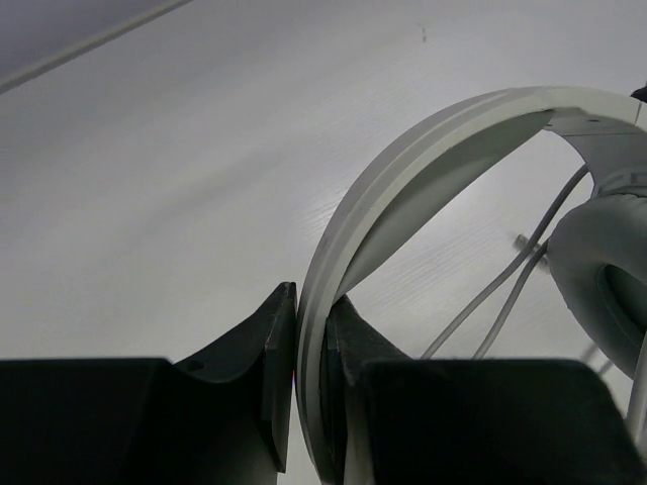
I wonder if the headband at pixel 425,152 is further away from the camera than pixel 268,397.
Yes
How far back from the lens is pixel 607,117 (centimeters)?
12
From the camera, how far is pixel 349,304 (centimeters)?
12
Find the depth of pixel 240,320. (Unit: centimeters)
41
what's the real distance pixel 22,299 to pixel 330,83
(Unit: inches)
16
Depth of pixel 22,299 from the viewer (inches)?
17
